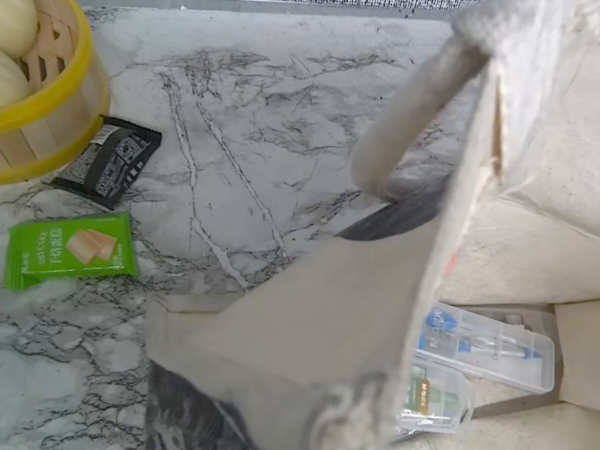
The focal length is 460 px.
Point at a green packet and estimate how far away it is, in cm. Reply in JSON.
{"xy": [69, 248], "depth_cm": 32.5}
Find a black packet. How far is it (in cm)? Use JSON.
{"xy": [106, 168], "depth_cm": 35.0}
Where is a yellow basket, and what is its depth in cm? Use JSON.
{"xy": [1, 146], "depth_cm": 32.1}
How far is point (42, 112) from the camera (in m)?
0.322
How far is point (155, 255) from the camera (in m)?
0.351
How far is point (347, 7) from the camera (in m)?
0.523
